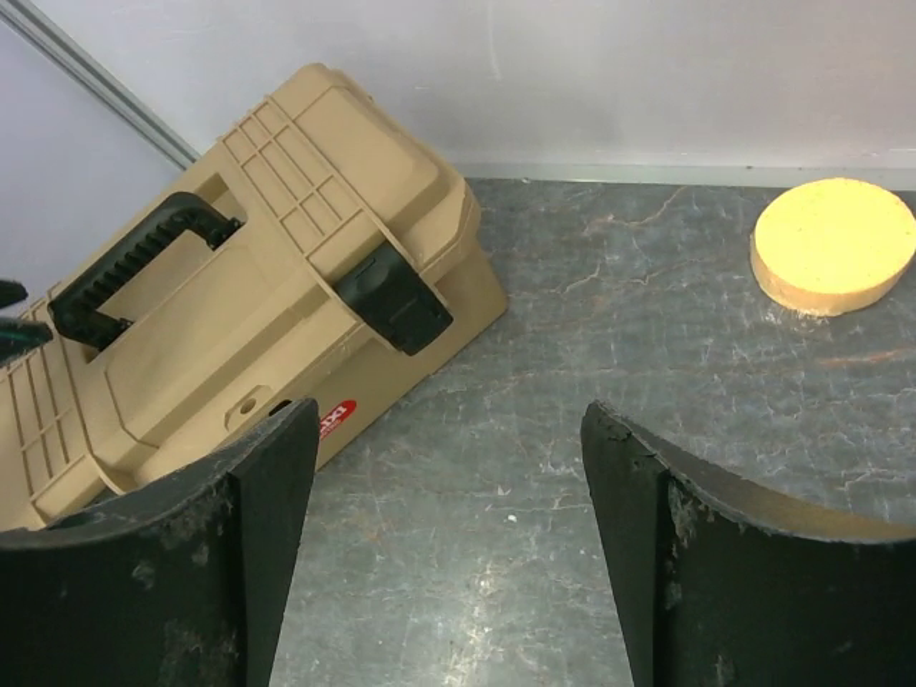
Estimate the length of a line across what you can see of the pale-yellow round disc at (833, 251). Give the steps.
Real size: about 11.1 cm
Endpoints: (833, 179), (833, 314)
Apparent size = 314 - 179 = 135 px
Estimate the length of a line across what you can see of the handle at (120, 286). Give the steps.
Real size: about 14.2 cm
Endpoints: (64, 336), (211, 206)
Apparent size = sqrt((211 - 64)^2 + (336 - 206)^2) = 196 px
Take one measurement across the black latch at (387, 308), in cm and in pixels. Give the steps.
Real size: about 4.9 cm
Endpoints: (370, 324), (421, 279)
Apparent size = sqrt((421 - 370)^2 + (324 - 279)^2) = 68 px
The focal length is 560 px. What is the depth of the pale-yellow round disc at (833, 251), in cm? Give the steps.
Distance from the camera = focal length * real size / apparent size = 560 * 11.1 / 135 = 46.0 cm
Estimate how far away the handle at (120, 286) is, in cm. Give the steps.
Distance from the camera = focal length * real size / apparent size = 560 * 14.2 / 196 = 40.6 cm
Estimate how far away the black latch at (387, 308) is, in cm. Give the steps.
Distance from the camera = focal length * real size / apparent size = 560 * 4.9 / 68 = 40.4 cm
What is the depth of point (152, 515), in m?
0.076
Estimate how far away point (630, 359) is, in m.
0.498
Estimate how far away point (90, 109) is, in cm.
75.2
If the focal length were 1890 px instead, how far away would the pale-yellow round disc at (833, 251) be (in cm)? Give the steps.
Distance from the camera = focal length * real size / apparent size = 1890 * 11.1 / 135 = 155.4 cm
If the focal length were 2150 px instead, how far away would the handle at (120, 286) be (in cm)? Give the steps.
Distance from the camera = focal length * real size / apparent size = 2150 * 14.2 / 196 = 155.8 cm
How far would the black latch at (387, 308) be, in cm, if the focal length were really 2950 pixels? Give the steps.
Distance from the camera = focal length * real size / apparent size = 2950 * 4.9 / 68 = 212.6 cm
